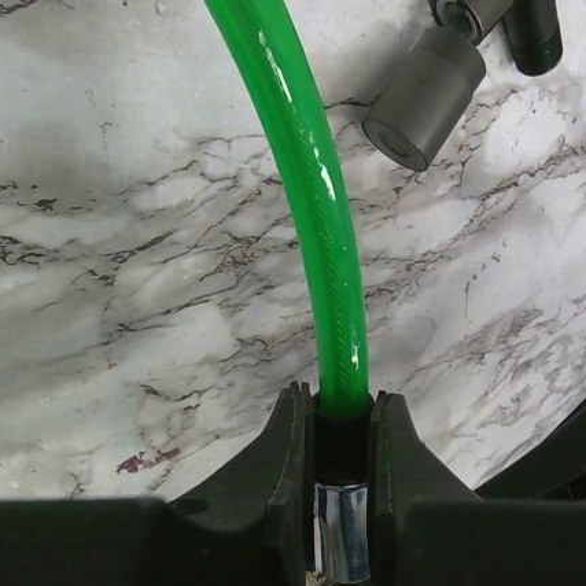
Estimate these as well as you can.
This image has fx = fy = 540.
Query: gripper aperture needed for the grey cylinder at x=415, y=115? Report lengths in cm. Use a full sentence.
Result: The breadth of the grey cylinder at x=415, y=115 is about 2.7 cm.
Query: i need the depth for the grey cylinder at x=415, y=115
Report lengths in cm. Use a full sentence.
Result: From the viewpoint of this photo, the grey cylinder at x=415, y=115 is 17.4 cm away.
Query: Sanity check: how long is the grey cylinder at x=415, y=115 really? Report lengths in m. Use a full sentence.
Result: Taking its longest dimension, the grey cylinder at x=415, y=115 measures about 0.044 m.
